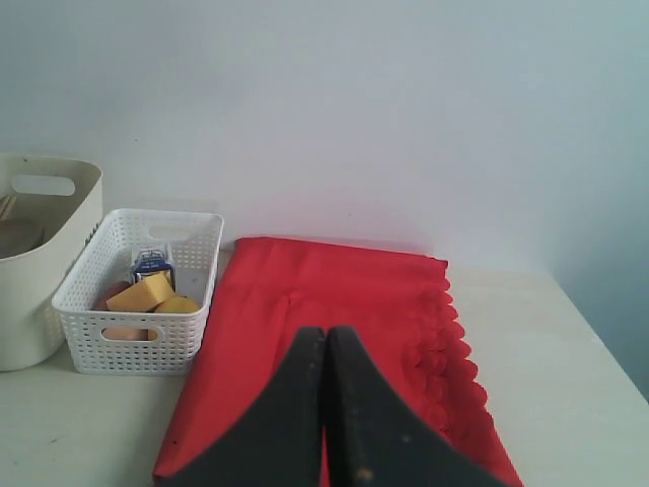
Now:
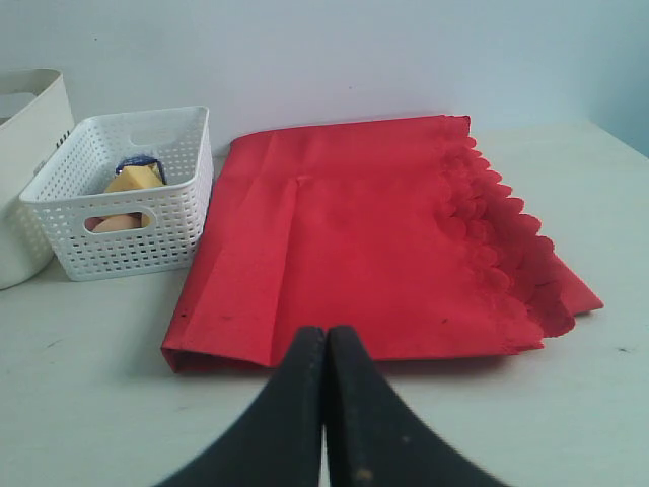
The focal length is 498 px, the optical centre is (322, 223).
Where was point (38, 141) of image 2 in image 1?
[73, 242]
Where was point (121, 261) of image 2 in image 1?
[124, 363]
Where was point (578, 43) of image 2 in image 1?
[550, 214]
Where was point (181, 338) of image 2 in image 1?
[170, 467]
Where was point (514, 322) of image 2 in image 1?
out of view
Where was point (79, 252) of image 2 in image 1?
[90, 351]
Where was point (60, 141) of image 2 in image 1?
[89, 236]
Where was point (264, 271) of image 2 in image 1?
[247, 400]
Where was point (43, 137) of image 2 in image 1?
[77, 237]
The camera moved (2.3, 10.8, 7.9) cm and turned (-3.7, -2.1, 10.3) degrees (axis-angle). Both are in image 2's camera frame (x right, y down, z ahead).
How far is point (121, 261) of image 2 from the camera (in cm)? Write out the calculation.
Same point in image 1: (124, 363)
Lens distortion: small
Corrected for the turn = (124, 363) rotated by (3.7, 2.1, -10.3) degrees = (172, 358)
Parallax in y = 358 − 261 = 97 px
Pixels from centre = 358 − 223 = 135 px
Depth = (focal length × move down − pixels from centre × move ahead) / parallax = (498 × 10.8 − 135 × 7.9) / 97 = (5378.4 − 1066.5) / 97 = 4311.9 / 97 = 44.5 cm
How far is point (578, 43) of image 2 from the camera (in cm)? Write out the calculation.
Same point in image 1: (550, 214)
Lens distortion: small
Corrected for the turn = (550, 214) rotated by (3.7, 2.1, -10.3) degrees = (565, 138)
Parallax in y = 138 − 43 = 95 px
Pixels from centre = 138 − 223 = -85 px
Depth = (focal length × move down − pixels from centre × move ahead) / parallax = (498 × 10.8 − (-85) × 7.9) / 95 = (5378.4 − (-671.5)) / 95 = 6049.9 / 95 = 63.7 cm
